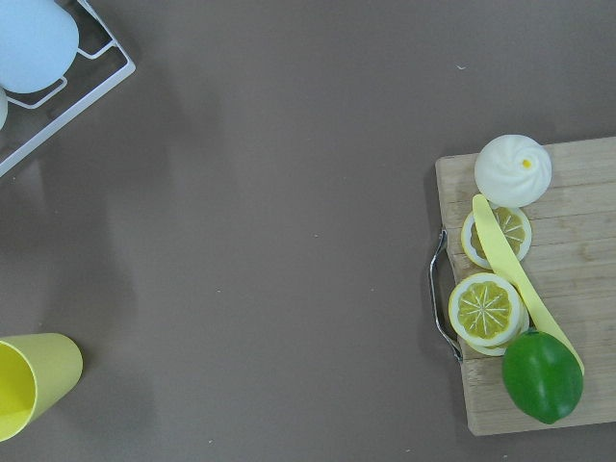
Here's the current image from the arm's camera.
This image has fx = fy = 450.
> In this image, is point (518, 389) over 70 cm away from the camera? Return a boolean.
false
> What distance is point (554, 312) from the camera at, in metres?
0.375 m
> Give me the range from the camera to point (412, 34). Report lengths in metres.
0.406 m
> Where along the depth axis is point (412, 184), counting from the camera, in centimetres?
40.0 cm
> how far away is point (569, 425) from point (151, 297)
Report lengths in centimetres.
37.5 cm
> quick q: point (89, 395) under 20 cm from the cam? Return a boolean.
false
